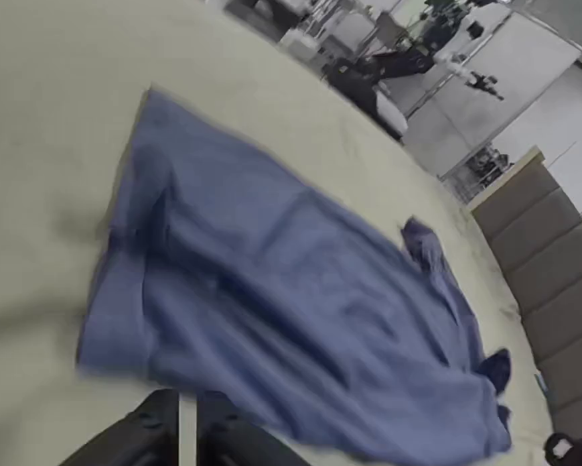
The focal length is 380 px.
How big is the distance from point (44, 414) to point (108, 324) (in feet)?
0.207

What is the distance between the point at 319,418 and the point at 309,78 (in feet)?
2.793

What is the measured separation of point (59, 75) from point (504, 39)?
3770mm

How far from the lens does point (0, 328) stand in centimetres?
14.3

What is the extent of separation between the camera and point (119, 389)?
175 mm

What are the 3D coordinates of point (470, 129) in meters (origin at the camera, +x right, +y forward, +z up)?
(1.531, 2.945, 0.829)

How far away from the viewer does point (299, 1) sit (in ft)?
12.379

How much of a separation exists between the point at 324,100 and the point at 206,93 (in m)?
0.464

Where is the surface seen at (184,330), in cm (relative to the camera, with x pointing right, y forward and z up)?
(-6.4, 22.2, -6.1)

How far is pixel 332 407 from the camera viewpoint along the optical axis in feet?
0.897

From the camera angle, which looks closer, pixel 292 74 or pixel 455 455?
pixel 455 455

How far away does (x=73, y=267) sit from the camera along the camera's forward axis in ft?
0.642

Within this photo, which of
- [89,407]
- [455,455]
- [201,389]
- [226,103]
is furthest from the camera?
[226,103]

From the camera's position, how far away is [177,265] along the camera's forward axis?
25.6 centimetres

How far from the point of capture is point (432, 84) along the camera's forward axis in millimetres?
3529

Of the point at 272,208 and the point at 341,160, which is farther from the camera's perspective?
the point at 341,160

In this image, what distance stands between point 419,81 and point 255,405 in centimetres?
412.3

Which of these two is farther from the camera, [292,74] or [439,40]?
[439,40]

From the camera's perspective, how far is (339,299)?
373mm

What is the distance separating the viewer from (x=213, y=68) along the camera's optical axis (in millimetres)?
541

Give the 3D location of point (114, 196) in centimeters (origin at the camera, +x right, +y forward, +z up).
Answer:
(-12.7, 25.3, 2.7)

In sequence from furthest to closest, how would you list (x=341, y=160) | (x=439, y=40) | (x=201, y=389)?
(x=439, y=40), (x=341, y=160), (x=201, y=389)

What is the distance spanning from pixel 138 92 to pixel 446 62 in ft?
8.450
